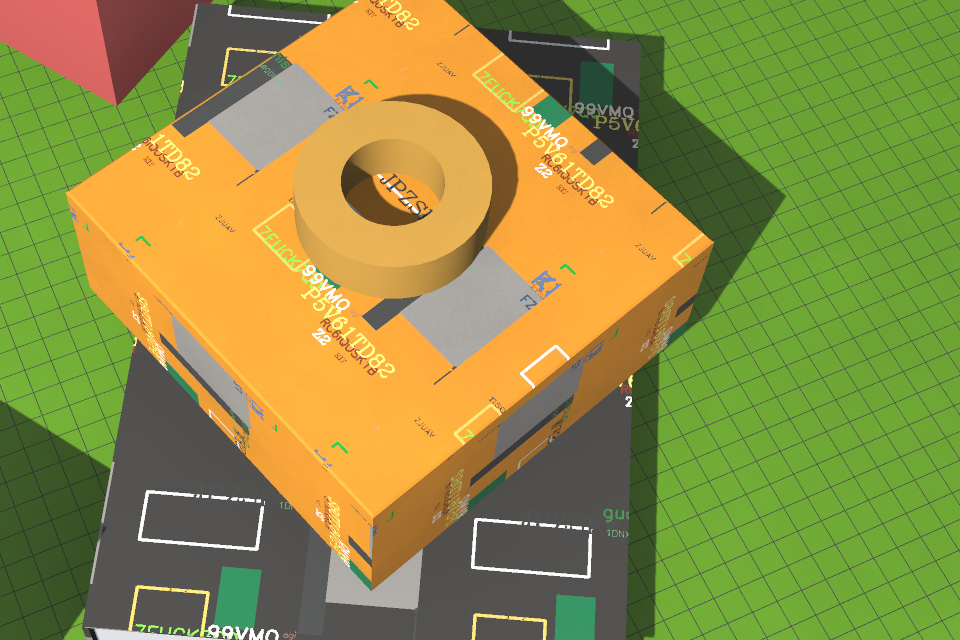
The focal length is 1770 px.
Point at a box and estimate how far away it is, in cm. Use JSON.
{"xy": [370, 371], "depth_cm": 53.1}
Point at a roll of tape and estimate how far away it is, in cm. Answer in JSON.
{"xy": [398, 150], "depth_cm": 55.5}
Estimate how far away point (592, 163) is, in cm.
57.2
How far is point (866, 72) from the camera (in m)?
0.71
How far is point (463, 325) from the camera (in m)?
0.54
